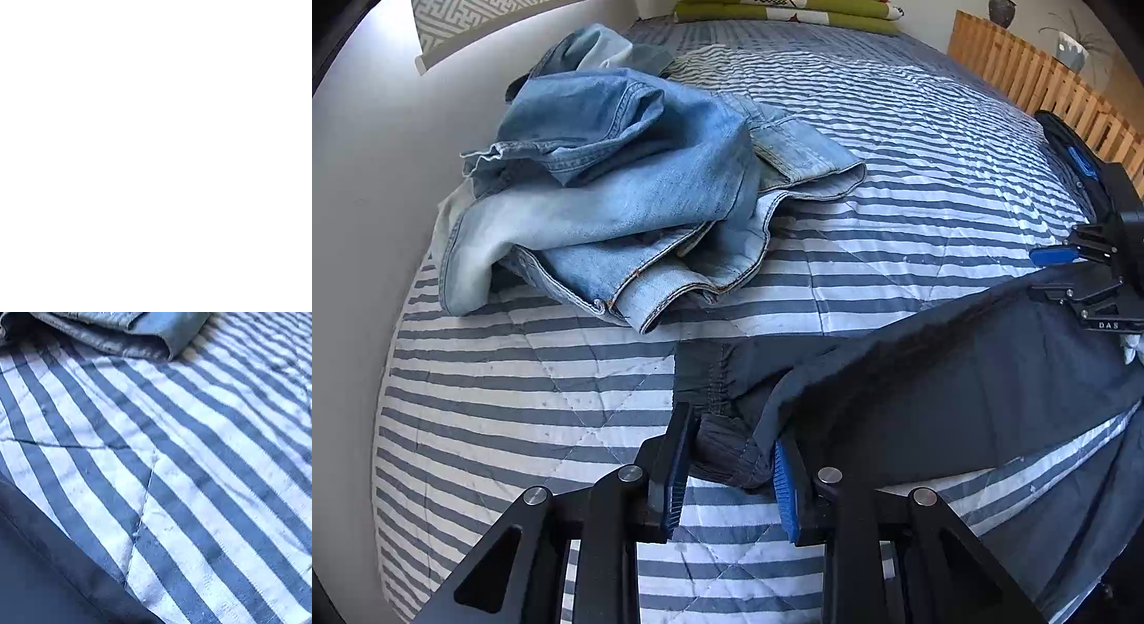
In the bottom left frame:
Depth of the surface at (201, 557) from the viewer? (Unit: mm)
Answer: Around 132 mm.
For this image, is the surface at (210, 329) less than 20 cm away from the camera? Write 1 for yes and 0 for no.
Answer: 0
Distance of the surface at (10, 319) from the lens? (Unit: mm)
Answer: It's about 235 mm away.
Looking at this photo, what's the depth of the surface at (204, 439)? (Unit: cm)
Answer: Maybe 17.8 cm.
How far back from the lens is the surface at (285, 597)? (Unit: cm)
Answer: Looks like 11.8 cm.
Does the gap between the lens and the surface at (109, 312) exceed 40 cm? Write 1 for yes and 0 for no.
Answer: 0
